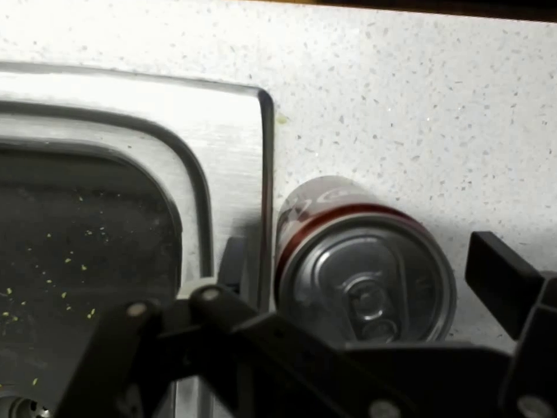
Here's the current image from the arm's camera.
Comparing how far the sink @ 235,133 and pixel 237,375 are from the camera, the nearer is pixel 237,375.
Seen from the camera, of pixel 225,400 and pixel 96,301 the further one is pixel 96,301.
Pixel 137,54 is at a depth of 21.2 centimetres.
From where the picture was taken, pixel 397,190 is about 23.1 centimetres away.
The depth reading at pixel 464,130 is 22.6 centimetres.
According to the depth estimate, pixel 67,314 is 23.8 centimetres from the camera.
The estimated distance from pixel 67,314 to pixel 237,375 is 17.8 centimetres.
